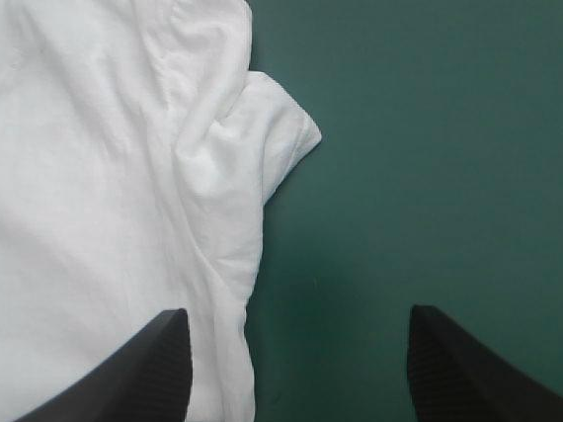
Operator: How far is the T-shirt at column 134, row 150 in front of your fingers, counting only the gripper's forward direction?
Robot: 19.8 centimetres or so.
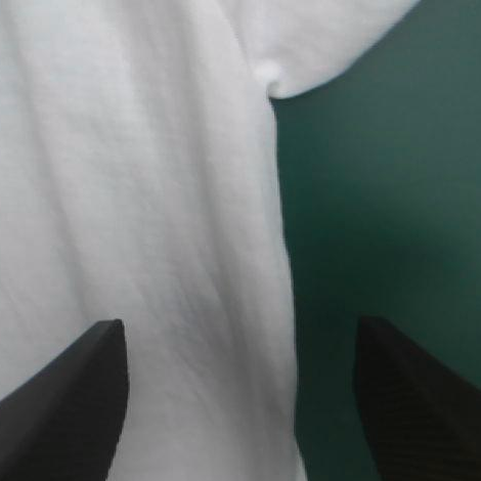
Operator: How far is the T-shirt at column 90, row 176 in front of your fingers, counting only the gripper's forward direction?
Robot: 2.5 centimetres or so.
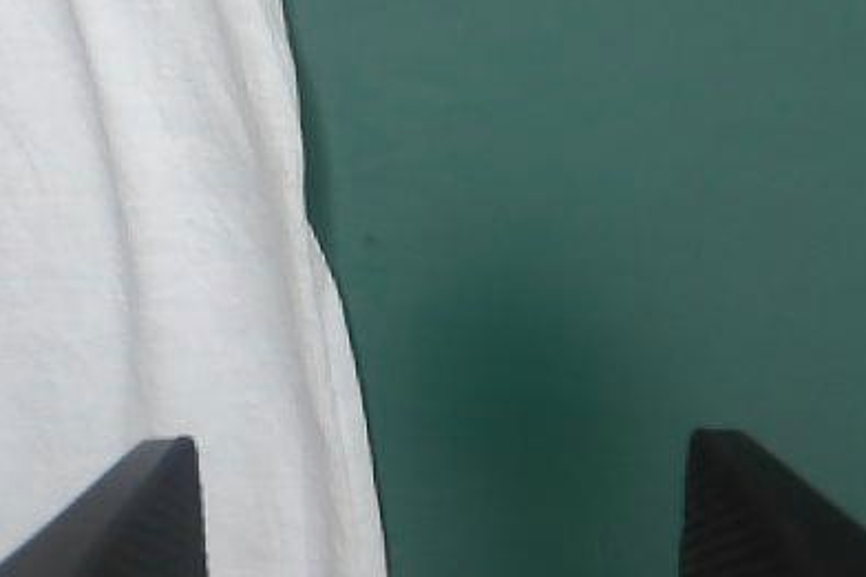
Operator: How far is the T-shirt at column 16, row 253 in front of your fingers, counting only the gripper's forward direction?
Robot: 18.3 centimetres or so.
